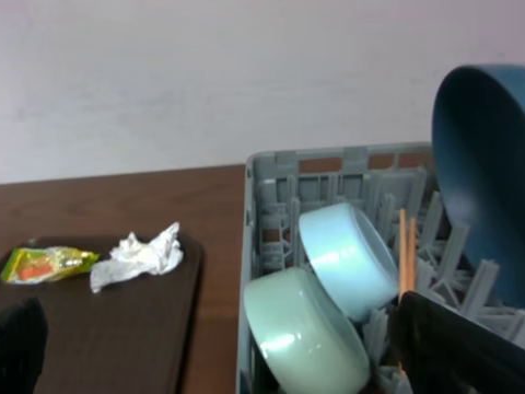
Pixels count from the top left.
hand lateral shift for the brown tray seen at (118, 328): left 4 in
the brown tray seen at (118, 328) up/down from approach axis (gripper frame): down 9 in
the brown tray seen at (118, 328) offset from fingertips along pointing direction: 9 in
